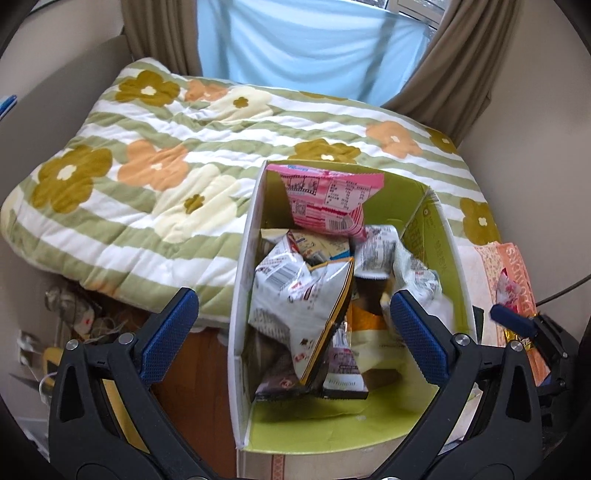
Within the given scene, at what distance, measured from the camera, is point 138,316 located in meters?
0.80

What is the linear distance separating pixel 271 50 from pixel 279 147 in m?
0.80

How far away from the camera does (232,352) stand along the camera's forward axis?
5.77 inches

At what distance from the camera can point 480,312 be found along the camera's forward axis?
0.32m

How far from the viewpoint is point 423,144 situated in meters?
0.95

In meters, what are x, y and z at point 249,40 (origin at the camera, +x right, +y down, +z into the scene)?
(-0.262, -1.067, 0.958)

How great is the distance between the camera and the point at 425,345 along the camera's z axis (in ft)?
0.23

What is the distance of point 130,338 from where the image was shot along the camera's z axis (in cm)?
6.1

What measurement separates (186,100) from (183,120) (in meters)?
0.16

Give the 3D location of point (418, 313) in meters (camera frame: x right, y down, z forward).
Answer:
(0.053, 0.037, 0.083)

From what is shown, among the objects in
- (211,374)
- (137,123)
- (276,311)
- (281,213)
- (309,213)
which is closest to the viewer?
(276,311)

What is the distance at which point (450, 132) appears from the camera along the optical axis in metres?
1.15

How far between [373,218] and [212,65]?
1.36m

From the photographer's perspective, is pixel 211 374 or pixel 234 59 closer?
pixel 211 374

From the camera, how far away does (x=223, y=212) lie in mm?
565

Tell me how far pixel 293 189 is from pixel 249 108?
0.76m

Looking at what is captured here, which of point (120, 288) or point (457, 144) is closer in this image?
point (120, 288)

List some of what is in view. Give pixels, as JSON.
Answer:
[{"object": "gold wrapper", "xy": [517, 338]}]
